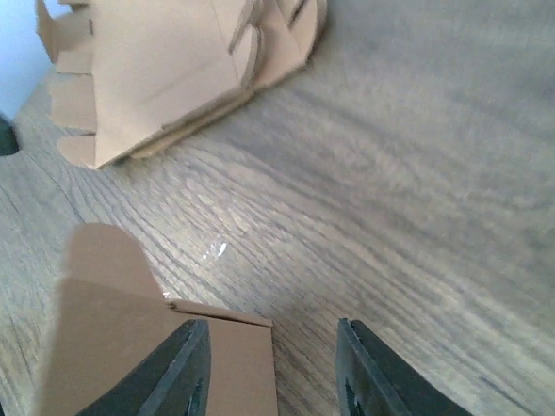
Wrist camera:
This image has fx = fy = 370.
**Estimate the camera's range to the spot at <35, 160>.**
I'd say 49.4 centimeters.

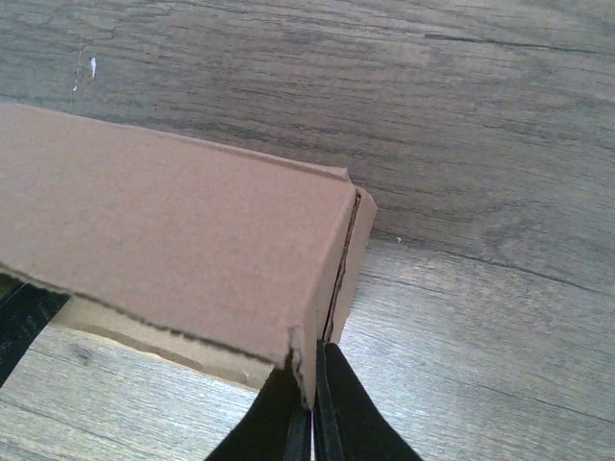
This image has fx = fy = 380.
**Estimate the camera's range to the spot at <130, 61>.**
I'd say 21.7 centimeters.

